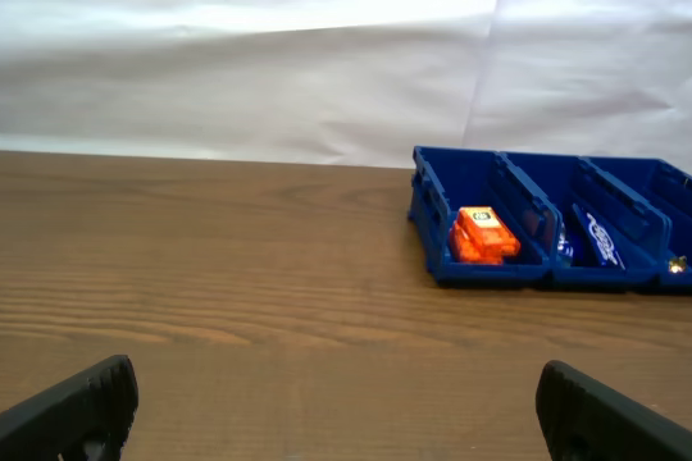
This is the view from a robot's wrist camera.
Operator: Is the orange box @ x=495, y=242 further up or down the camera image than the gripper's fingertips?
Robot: up
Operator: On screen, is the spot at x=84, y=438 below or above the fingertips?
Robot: below
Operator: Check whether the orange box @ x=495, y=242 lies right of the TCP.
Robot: yes
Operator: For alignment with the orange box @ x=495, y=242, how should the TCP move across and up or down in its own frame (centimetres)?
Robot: 13.5 centimetres to the right, 10.3 centimetres down
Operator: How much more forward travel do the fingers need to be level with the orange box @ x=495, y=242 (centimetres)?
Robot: 27.1 centimetres
